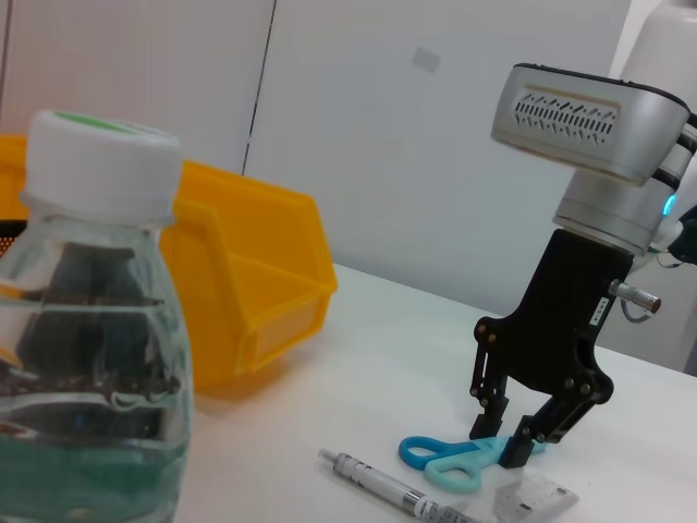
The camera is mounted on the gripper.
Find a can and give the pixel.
No can in view
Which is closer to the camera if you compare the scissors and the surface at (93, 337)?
The surface at (93, 337)
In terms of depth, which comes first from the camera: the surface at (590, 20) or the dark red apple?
Not in frame
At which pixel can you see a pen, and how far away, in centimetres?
(382, 485), 35.4 centimetres
